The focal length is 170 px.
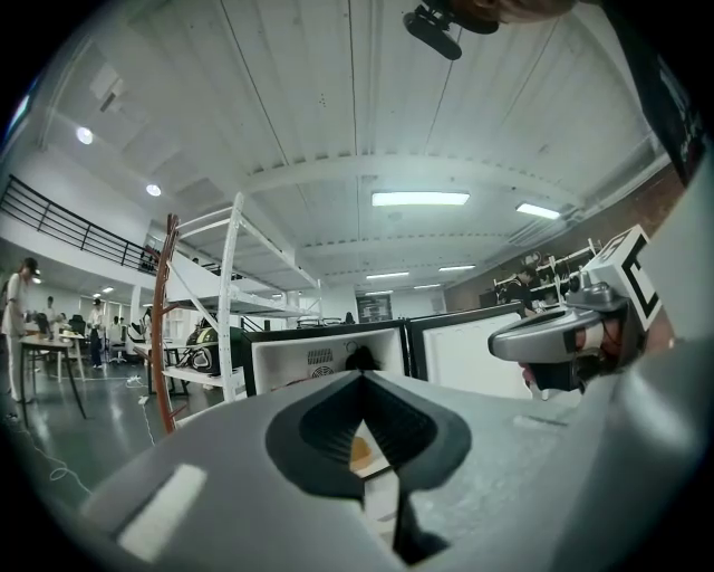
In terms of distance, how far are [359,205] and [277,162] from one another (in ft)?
4.043

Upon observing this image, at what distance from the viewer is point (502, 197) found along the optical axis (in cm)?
200.9

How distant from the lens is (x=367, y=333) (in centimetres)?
43.0

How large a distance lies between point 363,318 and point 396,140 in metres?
4.053

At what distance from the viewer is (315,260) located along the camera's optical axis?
13.156ft

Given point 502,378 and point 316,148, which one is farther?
point 316,148

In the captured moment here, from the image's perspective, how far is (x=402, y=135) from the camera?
1.261 m

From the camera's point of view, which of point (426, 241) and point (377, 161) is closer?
point (377, 161)

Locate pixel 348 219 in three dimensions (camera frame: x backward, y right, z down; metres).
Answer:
(-2.620, -0.152, -1.098)

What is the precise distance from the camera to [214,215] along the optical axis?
0.763 meters

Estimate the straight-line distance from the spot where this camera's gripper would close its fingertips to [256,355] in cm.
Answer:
31.5

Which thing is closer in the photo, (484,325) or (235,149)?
(484,325)

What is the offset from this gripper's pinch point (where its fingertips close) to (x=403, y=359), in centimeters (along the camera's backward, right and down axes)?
(-34.1, 12.2, 15.3)

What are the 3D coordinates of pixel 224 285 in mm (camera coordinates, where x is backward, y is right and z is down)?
(-666, -622, -7)

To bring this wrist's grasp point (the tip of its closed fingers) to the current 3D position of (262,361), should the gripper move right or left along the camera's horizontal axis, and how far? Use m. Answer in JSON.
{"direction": "left", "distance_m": 0.230}

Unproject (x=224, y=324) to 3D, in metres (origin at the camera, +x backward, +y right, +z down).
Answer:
(-0.634, -0.601, 0.170)

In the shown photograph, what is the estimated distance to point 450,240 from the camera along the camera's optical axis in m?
3.363

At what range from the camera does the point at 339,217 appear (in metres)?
2.537

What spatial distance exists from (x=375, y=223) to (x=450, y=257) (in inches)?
105.93

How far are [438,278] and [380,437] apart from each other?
509.0 centimetres

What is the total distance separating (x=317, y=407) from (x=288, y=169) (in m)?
2.087

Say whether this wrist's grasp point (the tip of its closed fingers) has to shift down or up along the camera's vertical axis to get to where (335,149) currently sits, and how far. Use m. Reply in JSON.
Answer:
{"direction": "up", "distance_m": 1.433}

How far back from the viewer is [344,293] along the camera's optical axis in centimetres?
478.7

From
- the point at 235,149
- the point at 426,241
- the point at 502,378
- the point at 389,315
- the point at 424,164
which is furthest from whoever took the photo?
the point at 389,315

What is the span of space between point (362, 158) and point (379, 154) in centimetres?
19.1

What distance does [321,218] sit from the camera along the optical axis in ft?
8.277

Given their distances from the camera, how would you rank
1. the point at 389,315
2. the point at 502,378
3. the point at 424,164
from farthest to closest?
1. the point at 389,315
2. the point at 424,164
3. the point at 502,378
